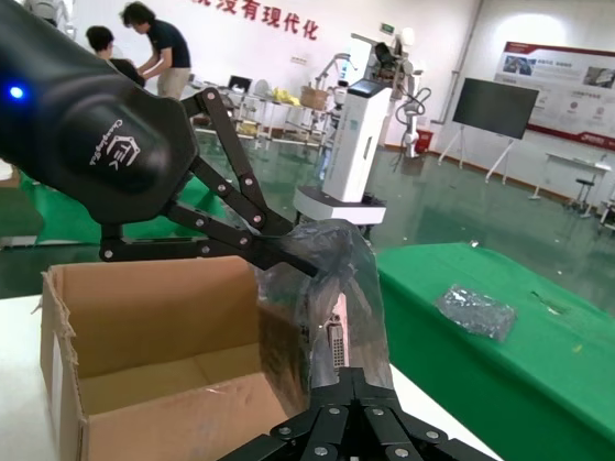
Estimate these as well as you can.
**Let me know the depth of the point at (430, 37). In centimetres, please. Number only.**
681.1

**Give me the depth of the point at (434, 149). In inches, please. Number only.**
301.5

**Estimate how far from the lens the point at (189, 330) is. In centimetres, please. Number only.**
61.3

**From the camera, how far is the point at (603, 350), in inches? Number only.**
38.8

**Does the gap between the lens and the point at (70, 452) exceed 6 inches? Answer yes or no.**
Yes.

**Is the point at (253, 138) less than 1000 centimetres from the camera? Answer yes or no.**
Yes.

